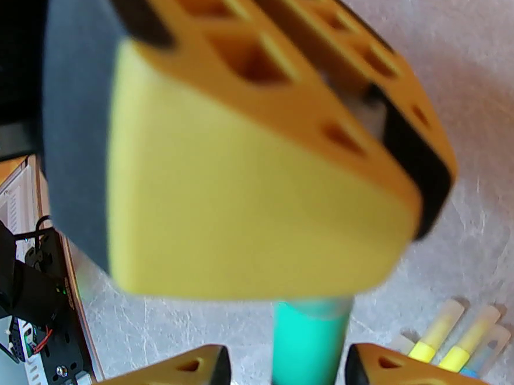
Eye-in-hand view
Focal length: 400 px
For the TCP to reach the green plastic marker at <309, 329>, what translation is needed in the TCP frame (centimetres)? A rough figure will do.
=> The green plastic marker at <309, 329> is 0 cm to the right, 2 cm up and 1 cm back.
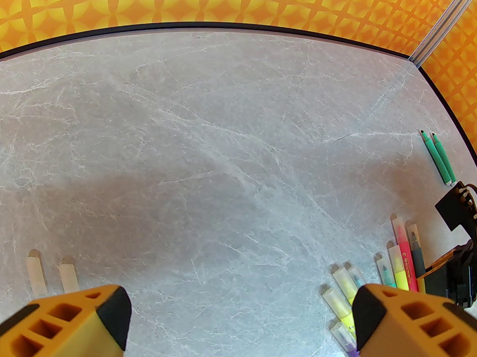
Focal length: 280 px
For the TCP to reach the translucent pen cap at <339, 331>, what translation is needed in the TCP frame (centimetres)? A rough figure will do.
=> The translucent pen cap at <339, 331> is 12 cm to the right, 17 cm down and 6 cm forward.
